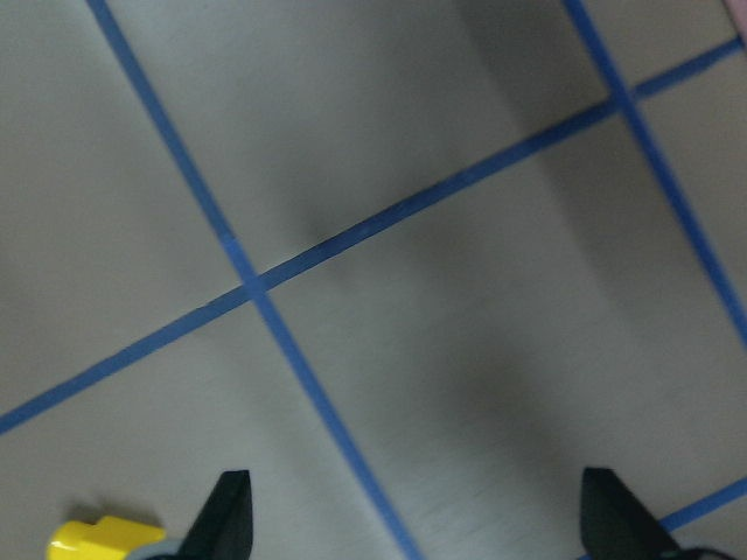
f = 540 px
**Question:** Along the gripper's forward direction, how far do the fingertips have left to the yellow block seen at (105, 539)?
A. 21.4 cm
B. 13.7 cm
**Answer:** B.

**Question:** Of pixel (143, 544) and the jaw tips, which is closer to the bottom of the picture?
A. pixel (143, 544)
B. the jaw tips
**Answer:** A.

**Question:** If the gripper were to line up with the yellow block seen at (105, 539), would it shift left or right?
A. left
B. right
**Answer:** A.

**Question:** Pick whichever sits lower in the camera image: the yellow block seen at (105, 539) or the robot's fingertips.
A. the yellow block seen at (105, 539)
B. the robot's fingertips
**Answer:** A.

